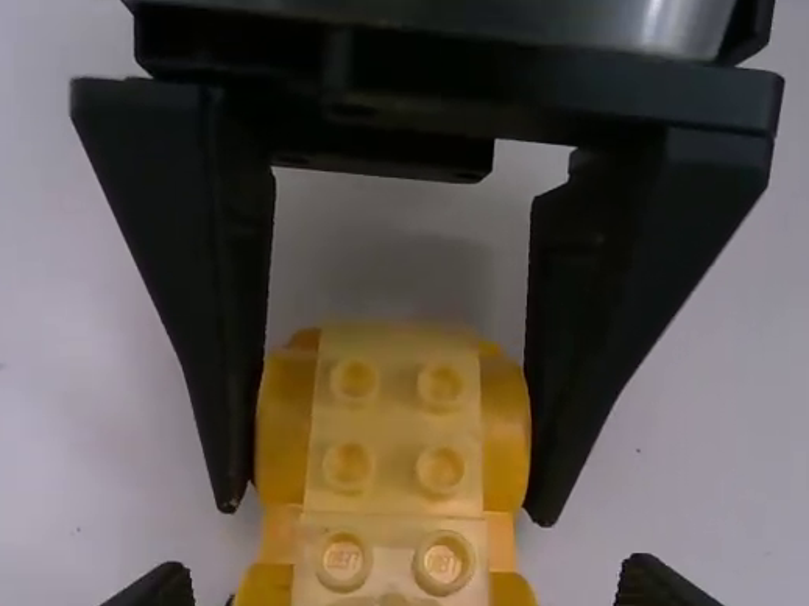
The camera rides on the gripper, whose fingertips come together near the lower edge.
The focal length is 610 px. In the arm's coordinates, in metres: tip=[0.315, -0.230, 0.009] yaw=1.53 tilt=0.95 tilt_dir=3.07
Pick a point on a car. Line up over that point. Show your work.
Car: pixel (392, 577)
Spot straight below the gripper: (407, 595)
Offset right in the image ≈ -0.002 m
Offset up in the image ≈ 0.003 m
Image right, in the arm's axes = (cos(yaw), sin(yaw)) = (cos(1.53), sin(1.53)) = (0.041, 0.999)
Image up, in the arm's axes = (-sin(yaw), cos(yaw)) = (-0.999, 0.041)
Move = offset right × image right + offset up × image up = -0.002 × (0.041, 0.999) + 0.003 × (-0.999, 0.041) = (-0.003, -0.002) m
Goal = tip + move = (0.315, -0.230) + (-0.003, -0.002) = (0.312, -0.232) m
Length of the move = √((-0.003)² + (-0.002)²) = 0.004 m
Lined up before the move (within 0.02 m)? 0.004 < 0.02, so yes
